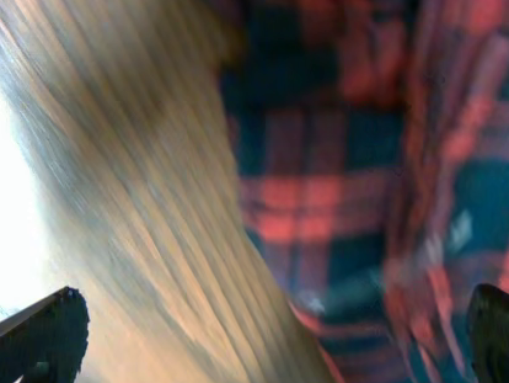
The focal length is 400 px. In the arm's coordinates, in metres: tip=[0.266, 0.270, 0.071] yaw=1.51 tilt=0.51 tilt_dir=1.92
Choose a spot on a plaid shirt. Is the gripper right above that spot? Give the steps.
Plaid shirt: at (441, 96)
Where the gripper would land: (176, 202)
Gap right in the picture: about 0.089 m
Gap up in the picture: about 0.045 m
Picture right, in the arm's axes = (cos(yaw), sin(yaw)) = (cos(1.51), sin(1.51)) = (0.061, 0.998)
Picture up, in the arm's axes = (-sin(yaw), cos(yaw)) = (-0.998, 0.061)
Move = gap right * picture right + gap up * picture up = 0.089 * (0.061, 0.998) + 0.045 * (-0.998, 0.061) = (-0.039, 0.092) m
Goal = tip + move = (0.266, 0.270) + (-0.039, 0.092) = (0.227, 0.362) m
Distance to move = sqrt((-0.039)^2 + 0.092^2) = 0.100 m
Lined up (within 0.02 m)? 0.100 >= 0.02, so no
